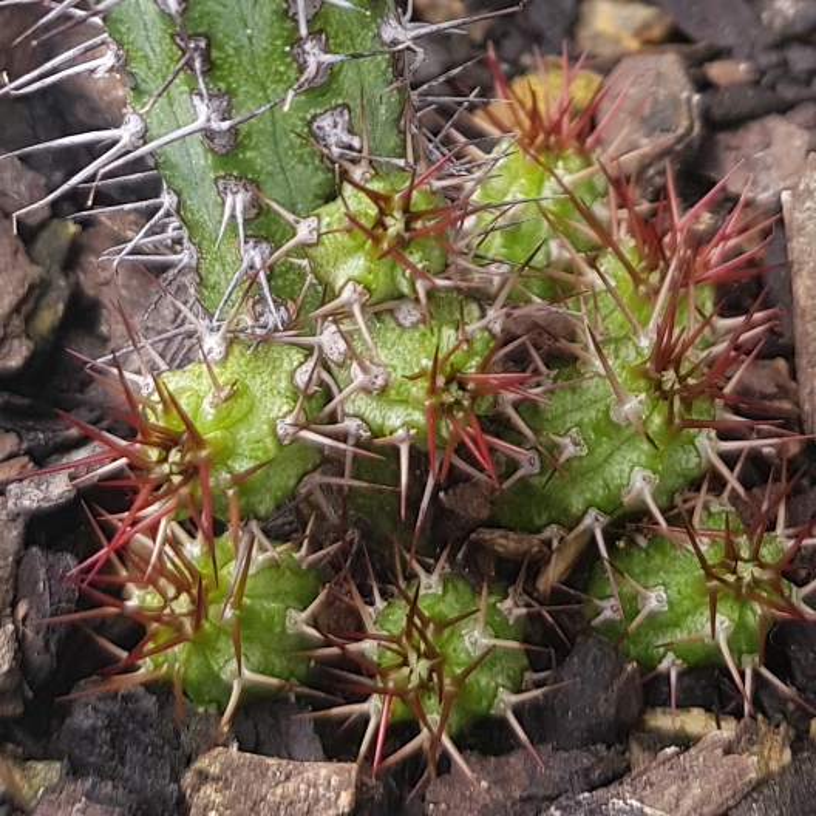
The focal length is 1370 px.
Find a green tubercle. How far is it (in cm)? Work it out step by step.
Location: (696, 594)
Endpoints: (600, 623), (781, 575)
Apparent span = sqrt((781 - 600)^2 + (623 - 575)^2) = 187 px
Actual span ≈ 2.2 cm
Depth = focal length * actual span / apparent span = 1370 * 2.2 / 187 = 16.1 cm
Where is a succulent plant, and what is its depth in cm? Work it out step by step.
Location: (214, 612)
Endpoints: (96, 584), (319, 640)
Apparent span = sqrt((319 - 96)^2 + (640 - 584)^2) = 230 px
Actual span ≈ 2.6 cm
Depth = focal length * actual span / apparent span = 1370 * 2.6 / 230 = 15.5 cm
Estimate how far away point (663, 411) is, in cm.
15.5
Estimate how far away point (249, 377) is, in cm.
15.0
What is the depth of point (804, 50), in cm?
20.4
